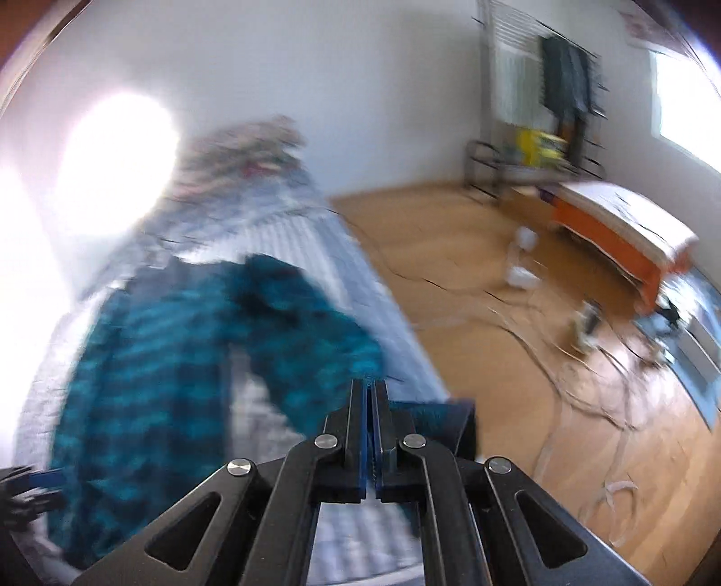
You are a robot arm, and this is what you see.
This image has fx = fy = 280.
the wooden floor seen at 473,342 z distance from camera - 74.1 cm
the surface at 507,218 to the wooden floor seen at 473,342 dist - 94.2 cm
nearer the camera, the surface at 232,355 or the surface at 219,167 - The surface at 232,355
lens-to-surface at 401,259 distance - 108.3 cm
viewer distance to the surface at 354,221 - 139.9 cm
